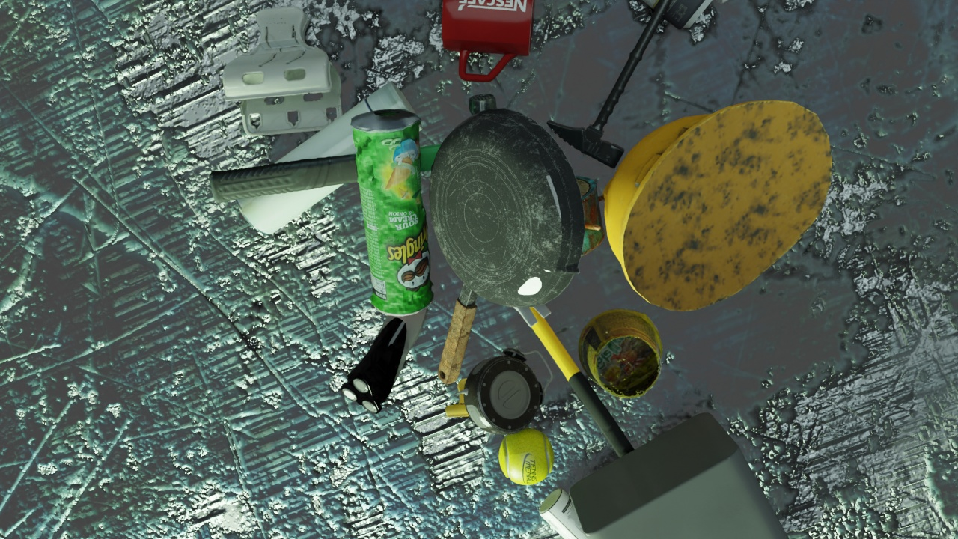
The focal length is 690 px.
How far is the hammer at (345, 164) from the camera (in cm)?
76.8
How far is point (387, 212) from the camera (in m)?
0.709
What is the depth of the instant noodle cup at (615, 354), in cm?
77.3
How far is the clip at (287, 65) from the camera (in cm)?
79.7
